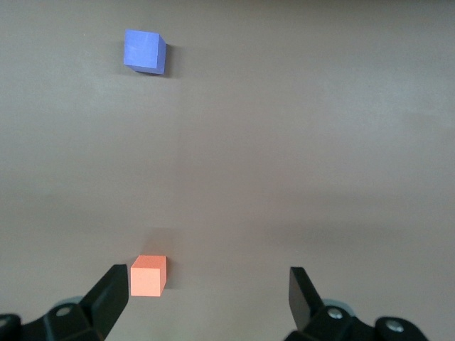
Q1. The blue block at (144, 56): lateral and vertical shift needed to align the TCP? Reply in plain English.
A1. In the wrist camera view, aligning the jaws with the blue block at (144, 56) takes a move of 5.4 inches to the left and 8.9 inches up.

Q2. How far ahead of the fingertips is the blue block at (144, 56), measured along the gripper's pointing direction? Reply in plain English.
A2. The blue block at (144, 56) lies ahead of the gripper tips, along the gripper axis, by 13.8 inches.

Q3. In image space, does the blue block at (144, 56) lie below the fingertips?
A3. No.

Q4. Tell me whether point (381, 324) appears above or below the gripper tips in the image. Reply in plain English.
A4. Point (381, 324) appears below the gripper tips in the image.

